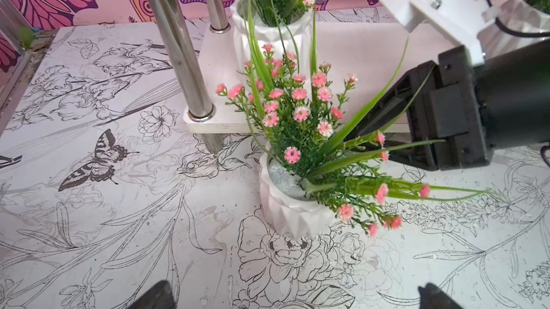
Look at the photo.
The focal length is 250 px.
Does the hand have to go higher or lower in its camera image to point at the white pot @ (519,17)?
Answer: Should be up.
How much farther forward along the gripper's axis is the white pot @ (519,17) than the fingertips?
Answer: Roughly 10.2 inches ahead of the tips.
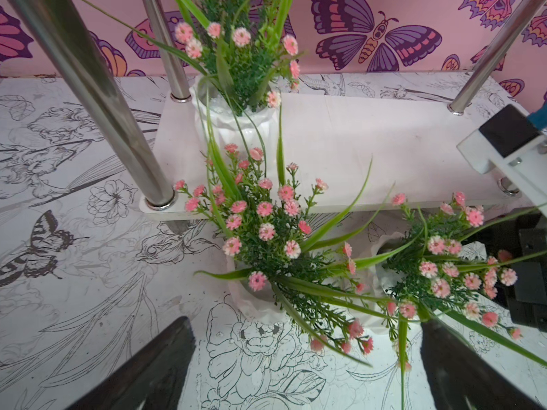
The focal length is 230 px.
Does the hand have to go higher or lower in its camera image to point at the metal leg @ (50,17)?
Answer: Should be up.
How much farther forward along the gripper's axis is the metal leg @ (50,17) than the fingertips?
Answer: Roughly 2.9 inches ahead of the tips.
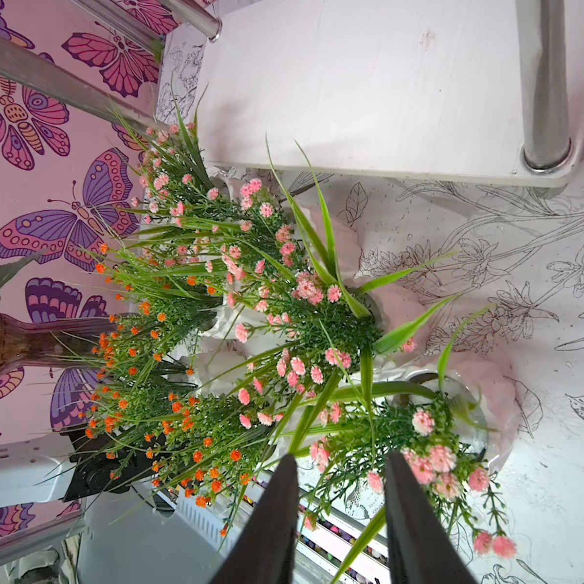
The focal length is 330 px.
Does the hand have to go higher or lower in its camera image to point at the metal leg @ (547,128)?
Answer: Should be up.
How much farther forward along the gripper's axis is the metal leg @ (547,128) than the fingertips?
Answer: Roughly 5.6 inches ahead of the tips.
